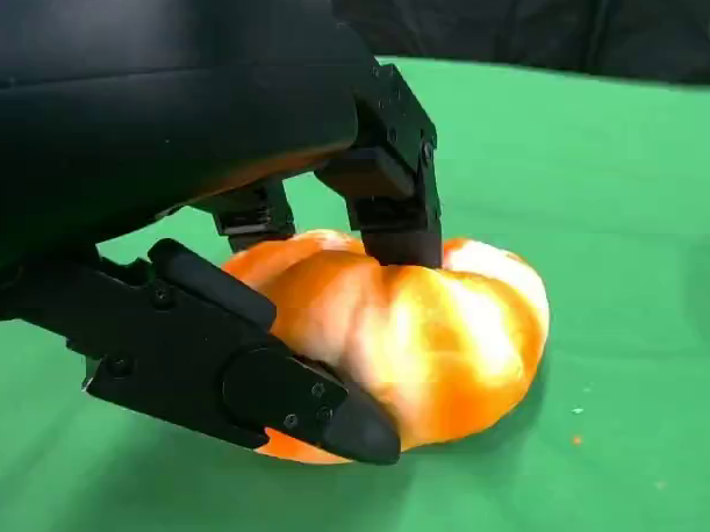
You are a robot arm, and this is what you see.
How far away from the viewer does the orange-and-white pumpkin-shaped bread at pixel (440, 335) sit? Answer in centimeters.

12.4 centimeters from the camera.

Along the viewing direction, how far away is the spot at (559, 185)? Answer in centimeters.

It's roughly 27.8 centimeters from the lens.

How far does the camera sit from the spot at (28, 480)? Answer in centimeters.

Estimated at 15.0 centimeters.

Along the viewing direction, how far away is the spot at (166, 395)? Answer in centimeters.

Around 8.2 centimeters.

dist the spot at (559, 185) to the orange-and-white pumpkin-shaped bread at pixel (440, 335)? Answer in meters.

About 0.198 meters apart.

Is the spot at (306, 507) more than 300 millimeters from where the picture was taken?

No.

